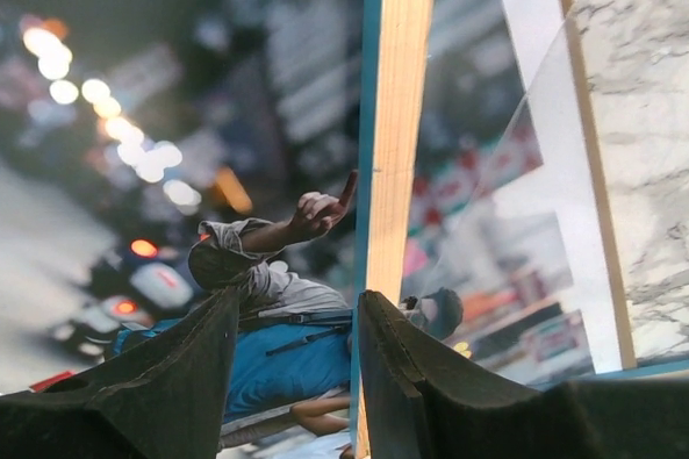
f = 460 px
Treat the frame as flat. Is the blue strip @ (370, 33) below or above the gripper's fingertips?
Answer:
above
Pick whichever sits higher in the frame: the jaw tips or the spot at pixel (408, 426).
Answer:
the jaw tips
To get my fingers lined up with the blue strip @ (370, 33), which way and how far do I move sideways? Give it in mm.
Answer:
right 21
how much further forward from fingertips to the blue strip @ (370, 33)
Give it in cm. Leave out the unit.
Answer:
5
